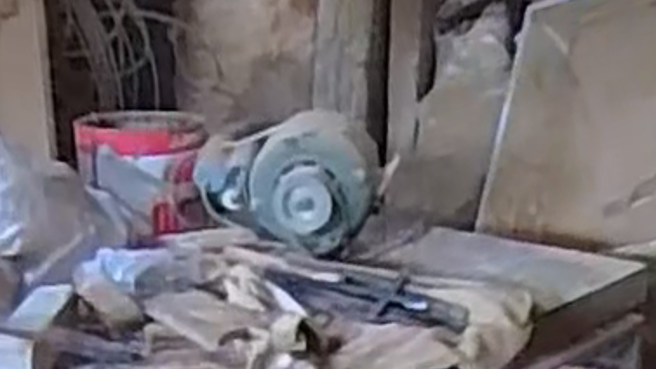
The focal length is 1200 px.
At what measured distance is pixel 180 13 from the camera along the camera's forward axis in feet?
7.717

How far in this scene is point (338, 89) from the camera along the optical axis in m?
2.148

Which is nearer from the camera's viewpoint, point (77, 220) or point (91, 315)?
point (91, 315)

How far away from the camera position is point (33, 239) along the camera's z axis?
1438mm

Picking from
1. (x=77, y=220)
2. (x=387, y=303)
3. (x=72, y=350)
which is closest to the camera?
(x=72, y=350)

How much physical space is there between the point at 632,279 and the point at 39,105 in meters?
1.011

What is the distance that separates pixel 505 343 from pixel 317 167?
375mm

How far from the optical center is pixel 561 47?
6.935ft

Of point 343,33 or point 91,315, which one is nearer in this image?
point 91,315

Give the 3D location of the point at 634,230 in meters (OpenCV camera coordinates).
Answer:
(0.523, 0.078, 2.017)

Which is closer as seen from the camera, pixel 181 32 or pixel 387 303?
pixel 387 303

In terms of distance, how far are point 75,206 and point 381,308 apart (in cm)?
40.3

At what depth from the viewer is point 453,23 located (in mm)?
2454

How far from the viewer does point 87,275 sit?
4.415 ft

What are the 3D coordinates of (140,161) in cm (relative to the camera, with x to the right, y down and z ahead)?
(-24.6, -3.0, 160.2)

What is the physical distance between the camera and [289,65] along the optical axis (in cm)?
237.1

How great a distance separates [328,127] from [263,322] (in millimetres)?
371

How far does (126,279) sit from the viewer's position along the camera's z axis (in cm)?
134.8

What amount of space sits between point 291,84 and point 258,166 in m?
0.853

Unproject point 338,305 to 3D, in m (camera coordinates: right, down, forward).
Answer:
(0.011, 0.133, 1.314)

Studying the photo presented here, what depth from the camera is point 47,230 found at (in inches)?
56.74

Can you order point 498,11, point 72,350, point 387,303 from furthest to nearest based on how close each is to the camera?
point 498,11, point 387,303, point 72,350

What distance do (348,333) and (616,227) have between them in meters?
0.910
